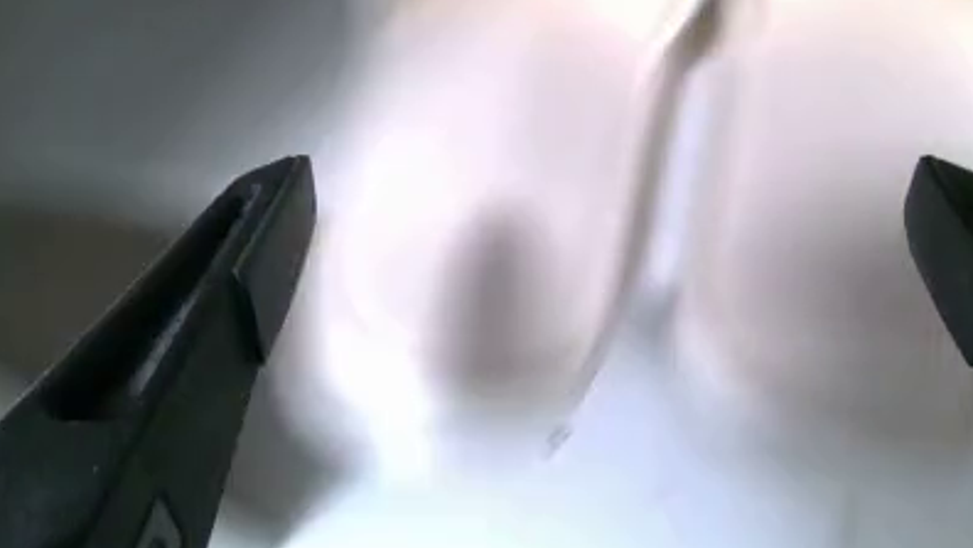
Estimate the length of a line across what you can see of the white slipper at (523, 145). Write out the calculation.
Real size ~ 7.9 cm
Edges: (349, 122), (651, 163)
Size in pixels = sqrt((651 - 349)**2 + (163 - 122)**2) = 305 px
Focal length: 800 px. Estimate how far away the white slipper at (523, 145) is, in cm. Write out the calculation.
Depth = focal length * real size / size in pixels = 800 * 7.9 / 305 = 20.7 cm
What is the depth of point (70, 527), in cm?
6.3
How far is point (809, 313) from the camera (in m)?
0.176
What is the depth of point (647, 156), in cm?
19.9
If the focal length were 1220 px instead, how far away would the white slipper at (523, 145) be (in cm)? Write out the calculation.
Depth = focal length * real size / size in pixels = 1220 * 7.9 / 305 = 31.6 cm
